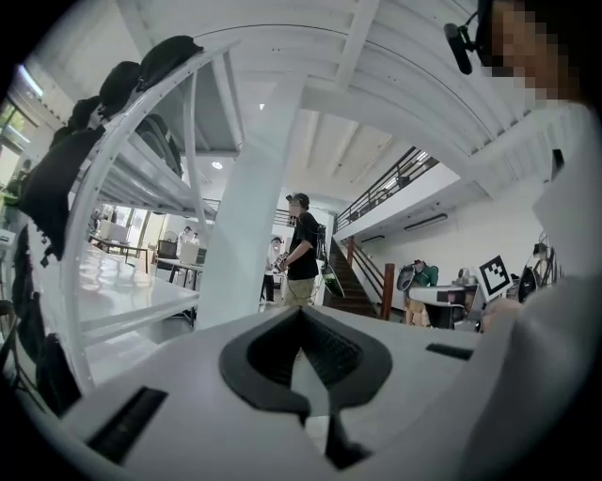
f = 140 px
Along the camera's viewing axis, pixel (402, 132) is 107.5 cm out.
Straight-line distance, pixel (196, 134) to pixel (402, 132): 178.7 cm.
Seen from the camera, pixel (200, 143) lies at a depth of 67.9 cm.
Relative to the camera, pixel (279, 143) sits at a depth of 63.4 cm.
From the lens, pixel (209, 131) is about 60.2 cm away.
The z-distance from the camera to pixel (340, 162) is 641.5 cm.
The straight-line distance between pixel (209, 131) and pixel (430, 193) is 316.1 cm.
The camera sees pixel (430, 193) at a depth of 196.4 cm.
